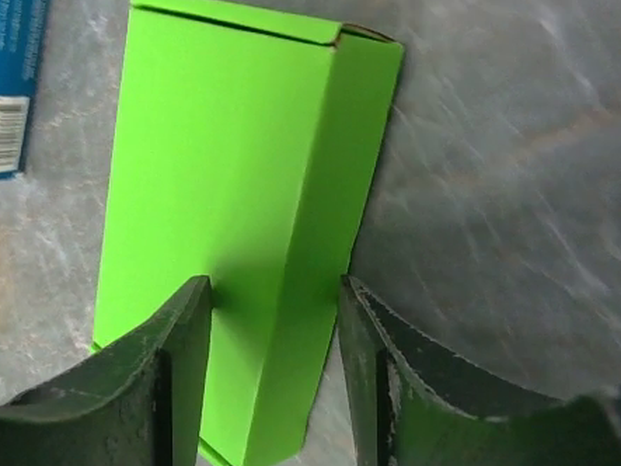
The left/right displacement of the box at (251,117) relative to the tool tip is 0.5 centimetres left.
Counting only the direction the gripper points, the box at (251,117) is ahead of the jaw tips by 2.7 centimetres.
